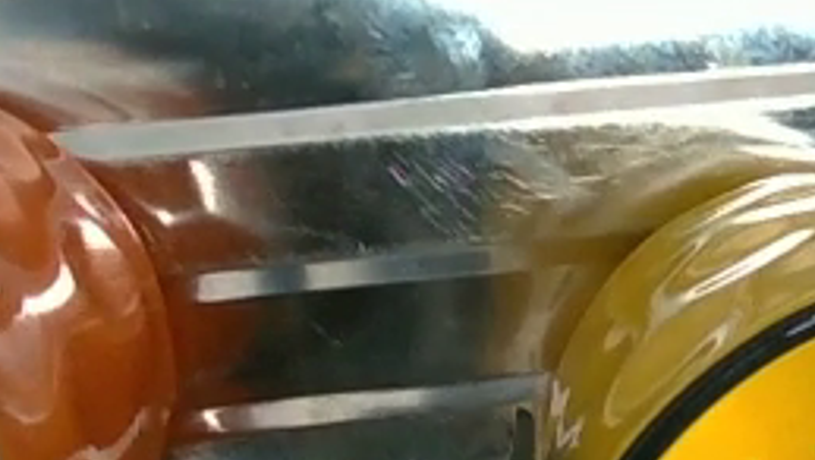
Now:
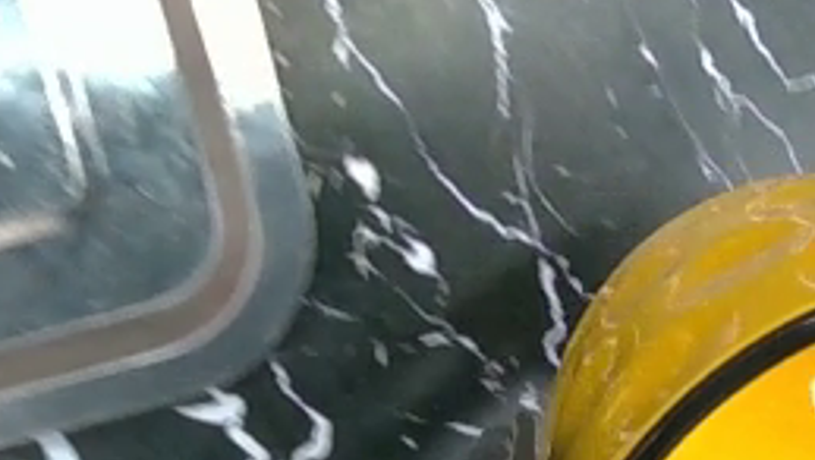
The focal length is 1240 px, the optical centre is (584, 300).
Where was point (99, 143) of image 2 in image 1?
out of view
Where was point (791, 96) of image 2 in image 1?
out of view
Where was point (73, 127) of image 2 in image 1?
out of view
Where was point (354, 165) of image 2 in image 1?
out of view
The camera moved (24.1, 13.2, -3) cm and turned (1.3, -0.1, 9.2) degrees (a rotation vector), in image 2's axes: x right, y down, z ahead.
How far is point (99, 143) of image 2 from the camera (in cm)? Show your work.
Same point in image 1: out of view, so can't triangulate
Estimated depth ≈ 26.3 cm
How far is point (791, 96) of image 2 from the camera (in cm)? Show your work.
Same point in image 1: out of view, so can't triangulate
Estimated depth ≈ 28.7 cm
